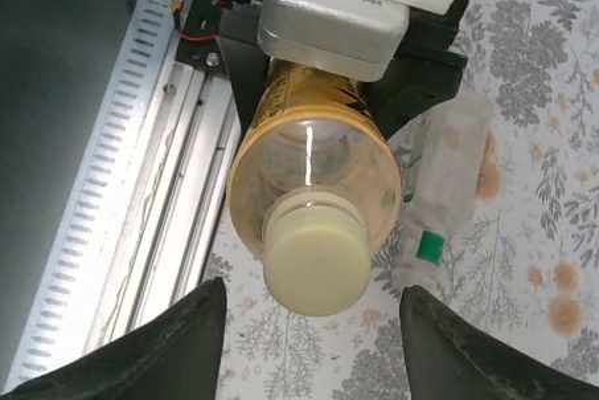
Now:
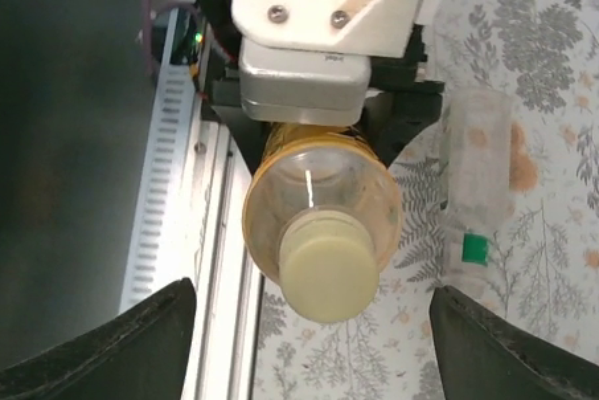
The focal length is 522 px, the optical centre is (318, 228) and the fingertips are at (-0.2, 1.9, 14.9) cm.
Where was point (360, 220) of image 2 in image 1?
[358, 209]
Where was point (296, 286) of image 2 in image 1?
[284, 272]
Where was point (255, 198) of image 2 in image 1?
[247, 157]
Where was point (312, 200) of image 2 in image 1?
[310, 174]
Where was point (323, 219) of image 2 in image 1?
[323, 203]
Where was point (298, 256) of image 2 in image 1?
[292, 240]
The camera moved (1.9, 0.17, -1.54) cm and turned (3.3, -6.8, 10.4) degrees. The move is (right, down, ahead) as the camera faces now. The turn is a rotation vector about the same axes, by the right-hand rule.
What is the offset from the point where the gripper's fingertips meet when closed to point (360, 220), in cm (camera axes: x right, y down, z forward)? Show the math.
Same point in image 1: (358, 209)
Lens distortion: small
Without the rotation = (358, 209) rotated by (-3.3, 6.8, -10.4) degrees = (419, 226)
Disparity in x = 419 - 360 = 59 px
Pixels from centre = 419 - 318 = 101 px
Depth = (focal length * move right - pixels from centre * move ahead) / disparity = (522 * 1.9 - 101 * (-1.54)) / 59 = (991.8 - (-155.54)) / 59 = 1147.34 / 59 = 19.4 cm
Right of the camera = (x - centre x) * depth / focal length = (360 - 318) * 19.4 / 522 = 1.6 cm
Down from the camera = (y - centre y) * depth / focal length = (220 - 228) * 19.4 / 522 = -0.3 cm
Offset = (right, down, depth) - fingertips = (1.6, -0.3, 19.4) - (-0.2, 1.9, 14.9) = (1.8, -2.2, 4.5) cm
If I closed now, would that point be between the fingertips? no
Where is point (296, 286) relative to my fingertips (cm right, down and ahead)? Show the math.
Same point in image 1: (284, 272)
Lens distortion: small
Without the rotation = (284, 272) rotated by (-3.3, 6.8, -10.4) degrees = (357, 302)
Disparity in x = 357 - 296 = 61 px
Pixels from centre = 357 - 318 = 39 px
Depth = (focal length * move right - pixels from centre * move ahead) / disparity = (522 * 1.9 - 39 * (-1.54)) / 61 = (991.8 - (-60.06)) / 61 = 1051.86 / 61 = 17.2 cm
Right of the camera = (x - centre x) * depth / focal length = (296 - 318) * 17.2 / 522 = -0.7 cm
Down from the camera = (y - centre y) * depth / focal length = (286 - 228) * 17.2 / 522 = 1.9 cm
Offset = (right, down, depth) - fingertips = (-0.7, 1.9, 17.2) - (-0.2, 1.9, 14.9) = (-0.5, 0.0, 2.3) cm
If I closed now, would that point be between the fingertips? maybe
